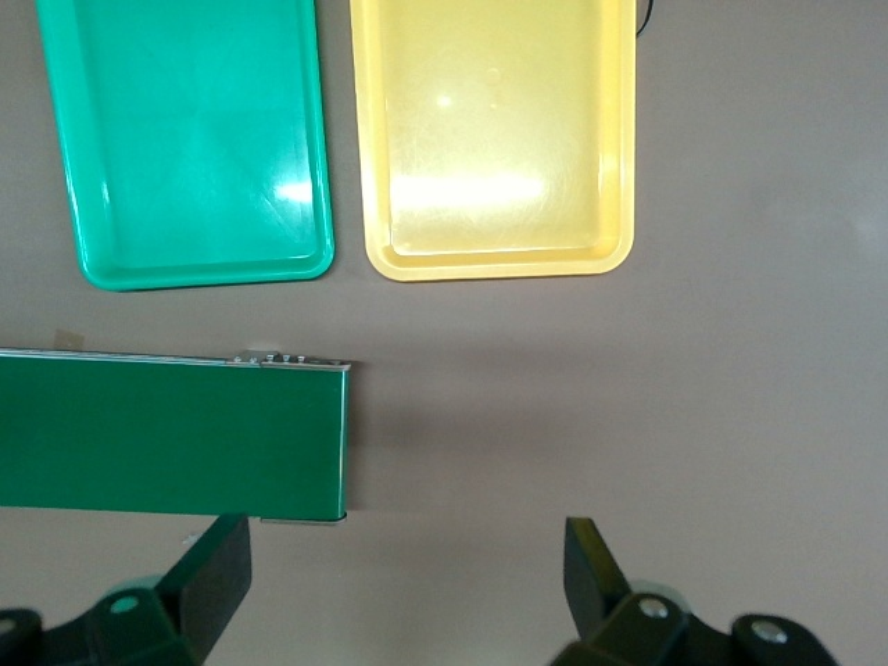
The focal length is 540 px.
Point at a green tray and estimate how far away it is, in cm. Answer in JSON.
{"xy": [189, 118], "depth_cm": 52.9}
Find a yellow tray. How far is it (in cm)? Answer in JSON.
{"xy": [497, 103], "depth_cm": 53.1}
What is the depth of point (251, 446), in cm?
51.0
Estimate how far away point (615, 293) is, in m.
0.563
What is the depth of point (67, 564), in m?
0.597
